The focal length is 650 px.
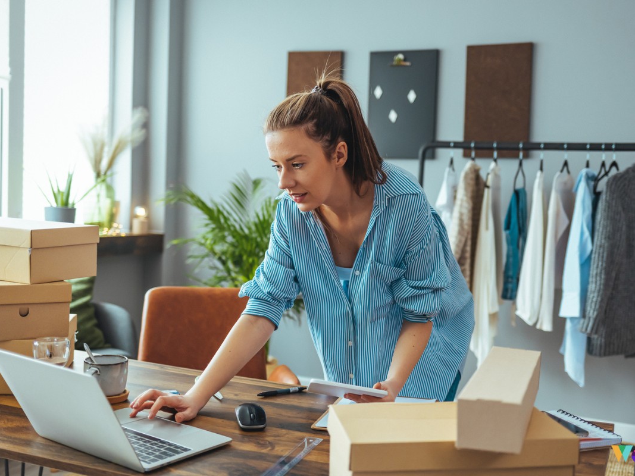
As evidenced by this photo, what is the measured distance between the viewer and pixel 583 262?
3038 millimetres

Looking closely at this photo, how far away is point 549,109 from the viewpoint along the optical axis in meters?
3.49

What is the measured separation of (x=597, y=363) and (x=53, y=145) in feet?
10.5

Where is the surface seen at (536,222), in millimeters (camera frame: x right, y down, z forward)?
(1050, -73, 3127)

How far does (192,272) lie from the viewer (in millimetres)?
4296

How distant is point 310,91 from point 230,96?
2709 millimetres

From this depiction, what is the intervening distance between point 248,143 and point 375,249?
2.67 metres

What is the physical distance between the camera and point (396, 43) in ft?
12.4

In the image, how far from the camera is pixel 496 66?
3.54 metres

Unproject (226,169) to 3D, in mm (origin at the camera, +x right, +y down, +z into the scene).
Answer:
(-587, -439, 4209)

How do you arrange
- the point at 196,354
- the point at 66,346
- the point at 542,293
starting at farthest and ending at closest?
the point at 542,293 > the point at 196,354 > the point at 66,346

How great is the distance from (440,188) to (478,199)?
442 millimetres

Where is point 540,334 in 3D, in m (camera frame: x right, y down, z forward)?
(1.21, 0.52, 3.54)

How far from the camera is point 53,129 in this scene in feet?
12.1

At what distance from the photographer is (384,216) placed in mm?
1619

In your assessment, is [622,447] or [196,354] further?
[196,354]

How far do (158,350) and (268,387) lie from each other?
0.64m

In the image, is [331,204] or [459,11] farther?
[459,11]

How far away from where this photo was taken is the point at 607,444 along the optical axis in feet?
4.10

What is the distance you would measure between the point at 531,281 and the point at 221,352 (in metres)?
2.08

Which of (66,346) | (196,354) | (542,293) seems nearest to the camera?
(66,346)

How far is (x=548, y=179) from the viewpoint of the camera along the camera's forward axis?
3.48 m

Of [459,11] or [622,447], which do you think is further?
[459,11]
